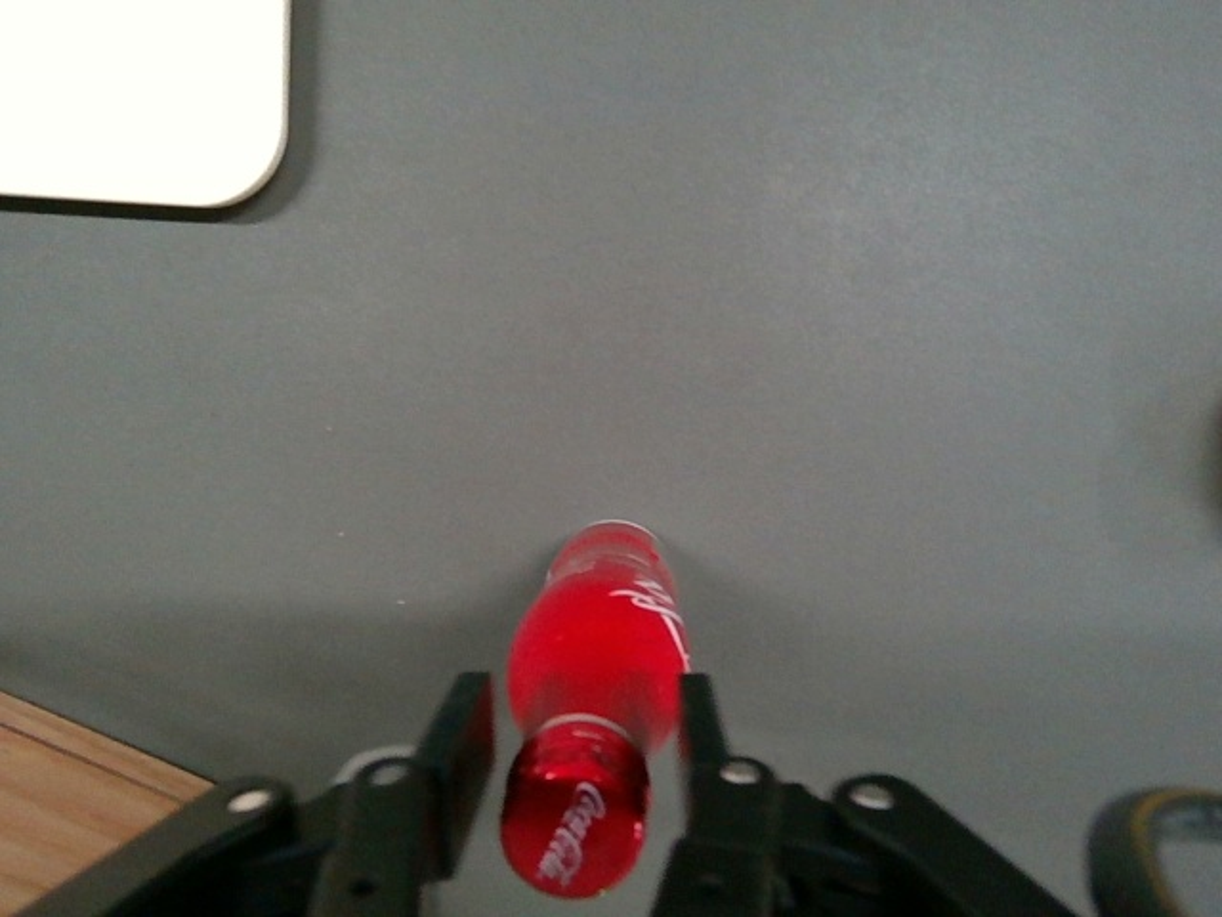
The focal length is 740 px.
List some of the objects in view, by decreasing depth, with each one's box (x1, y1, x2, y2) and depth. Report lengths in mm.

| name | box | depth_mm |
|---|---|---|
| wooden board | [0, 693, 210, 915] | 281 |
| black ring-shaped object | [1088, 787, 1222, 917] | 275 |

